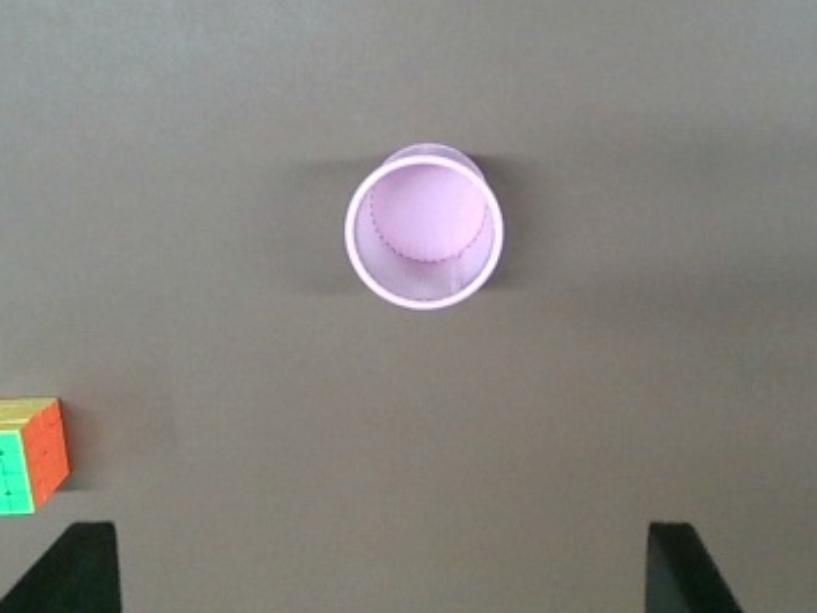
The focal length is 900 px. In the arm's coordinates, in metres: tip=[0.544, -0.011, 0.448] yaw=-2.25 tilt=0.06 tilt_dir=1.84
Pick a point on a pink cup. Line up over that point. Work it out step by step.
Pink cup: pixel (424, 225)
Going straight down, the gripper lands at: (447, 245)
Error right in the picture ≈ -0.015 m
Error up in the picture ≈ 0.014 m
Picture right, in the arm's axes = (cos(yaw), sin(yaw)) = (cos(-2.25), sin(-2.25)) = (-0.628, -0.778)
Picture up, in the arm's axes = (-sin(yaw), cos(yaw)) = (0.778, -0.628)
Move = error right × picture right + error up × picture up = -0.015 × (-0.628, -0.778) + 0.014 × (0.778, -0.628) = (0.020, 0.003) m
Target = tip + move = (0.544, -0.011) + (0.020, 0.003) = (0.564, -0.008) m
Distance to move = √(0.020² + 0.003²) = 0.02022 m
Lined up before the move (within 0.02 m)? 0.02022 ≥ 0.02, so no
